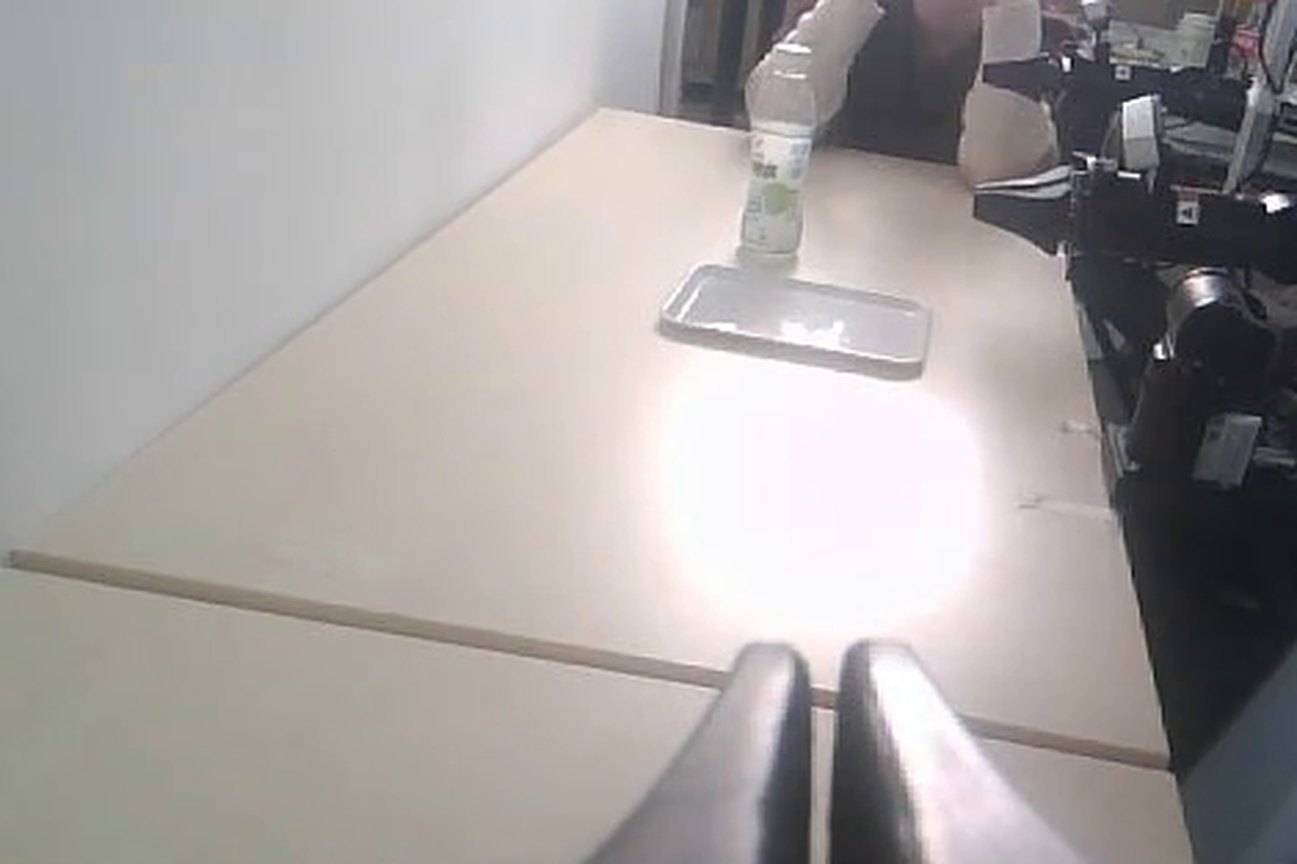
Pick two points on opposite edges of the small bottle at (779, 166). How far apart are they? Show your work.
Physical span ≈ 13.4 cm
Edges: (772, 256), (789, 44)
Span in pixels = √((789 − 772)² + (256 − 44)²) = 213 px
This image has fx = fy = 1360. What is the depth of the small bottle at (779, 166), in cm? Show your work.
Depth = focal length × physical span / span in pixels = 1360 × 13.4 / 213 = 85.6 cm
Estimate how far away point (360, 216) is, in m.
0.76
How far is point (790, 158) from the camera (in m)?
0.87
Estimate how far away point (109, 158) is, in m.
0.54
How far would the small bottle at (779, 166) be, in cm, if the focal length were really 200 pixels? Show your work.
Depth = focal length × physical span / span in pixels = 200 × 13.4 / 213 = 12.6 cm
